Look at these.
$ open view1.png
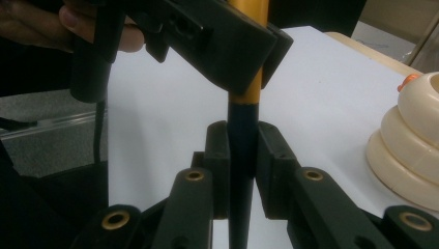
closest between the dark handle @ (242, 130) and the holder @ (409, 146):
the dark handle
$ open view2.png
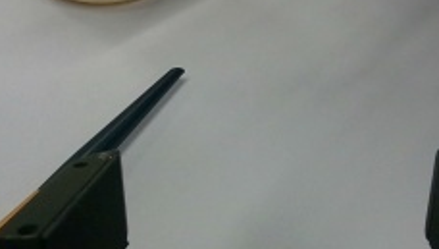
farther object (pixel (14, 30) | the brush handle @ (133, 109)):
pixel (14, 30)
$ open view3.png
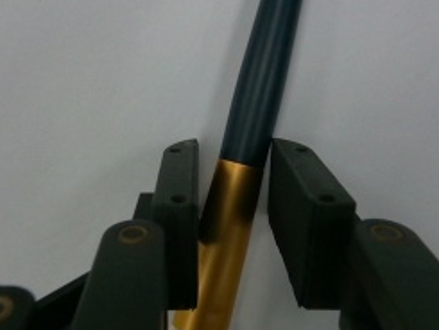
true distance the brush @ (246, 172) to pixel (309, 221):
1.0 in
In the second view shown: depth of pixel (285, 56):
10.3 in
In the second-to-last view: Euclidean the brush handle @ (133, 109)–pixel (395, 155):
5.5 in
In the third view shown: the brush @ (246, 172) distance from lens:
3.7 in
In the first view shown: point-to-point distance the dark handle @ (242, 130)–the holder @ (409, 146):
7.6 in
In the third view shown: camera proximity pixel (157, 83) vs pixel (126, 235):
pixel (126, 235)
